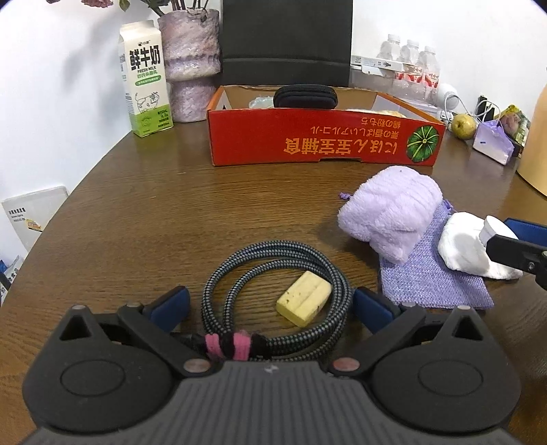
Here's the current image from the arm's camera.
What depth would a depth sensor at the camera report for the wooden table at pixel (171, 212)? Measure in cm. A rough figure will do.
23 cm
Does the camera see the black case at pixel (305, 95) from a shorter distance than the red cardboard box at pixel (321, 140)?
yes
Tell me the distance between the yellow eraser-like block at pixel (304, 302) and the spot at pixel (284, 83). Measure in cm. A rough figure will do.
44 cm
